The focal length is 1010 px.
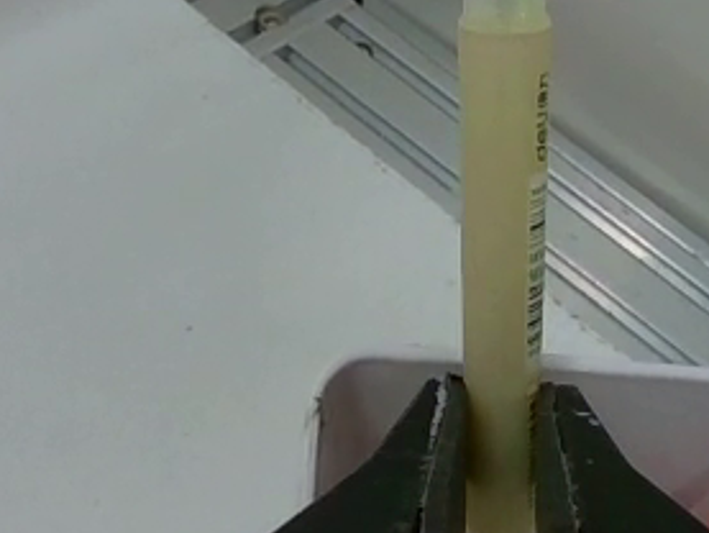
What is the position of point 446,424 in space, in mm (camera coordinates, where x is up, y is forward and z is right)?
(-19, 123, 11)

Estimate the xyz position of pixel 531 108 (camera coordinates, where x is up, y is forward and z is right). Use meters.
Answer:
(0.019, 0.123, 0.022)

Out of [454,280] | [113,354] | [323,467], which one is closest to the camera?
[323,467]

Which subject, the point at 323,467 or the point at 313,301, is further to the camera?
the point at 313,301

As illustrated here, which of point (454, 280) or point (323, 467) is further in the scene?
point (454, 280)

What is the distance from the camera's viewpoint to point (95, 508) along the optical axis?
274 mm

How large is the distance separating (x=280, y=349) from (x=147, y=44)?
5.28 inches

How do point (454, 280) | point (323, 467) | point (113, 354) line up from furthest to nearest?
1. point (454, 280)
2. point (113, 354)
3. point (323, 467)

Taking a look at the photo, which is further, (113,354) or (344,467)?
(113,354)

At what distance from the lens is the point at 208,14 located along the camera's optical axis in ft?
1.335

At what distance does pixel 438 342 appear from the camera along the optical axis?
1.047ft

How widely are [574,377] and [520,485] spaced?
2.8cm

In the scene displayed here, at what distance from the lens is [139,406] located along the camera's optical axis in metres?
0.293

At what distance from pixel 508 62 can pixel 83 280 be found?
218mm

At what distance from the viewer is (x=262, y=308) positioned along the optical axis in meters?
0.317

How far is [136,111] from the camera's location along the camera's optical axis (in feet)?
1.171

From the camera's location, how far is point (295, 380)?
0.304 meters

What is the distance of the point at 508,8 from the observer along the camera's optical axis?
0.396 ft

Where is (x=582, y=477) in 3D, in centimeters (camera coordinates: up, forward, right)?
(-2.1, 10.0, 2.3)

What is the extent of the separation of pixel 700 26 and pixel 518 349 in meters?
0.281

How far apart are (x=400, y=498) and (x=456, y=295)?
0.766 ft

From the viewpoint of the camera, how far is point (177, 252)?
0.325 meters

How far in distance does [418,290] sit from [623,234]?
10.2cm
